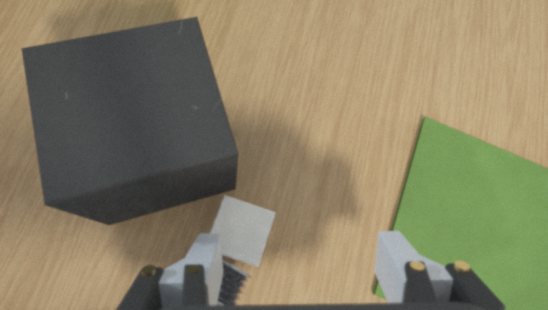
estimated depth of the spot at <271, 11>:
225 millimetres
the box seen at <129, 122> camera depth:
124 millimetres
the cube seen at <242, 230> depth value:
158 millimetres
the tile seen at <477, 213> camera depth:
197 millimetres
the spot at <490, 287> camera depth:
186 millimetres
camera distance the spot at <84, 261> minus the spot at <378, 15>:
-65 millimetres
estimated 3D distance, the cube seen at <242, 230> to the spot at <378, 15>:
170 millimetres
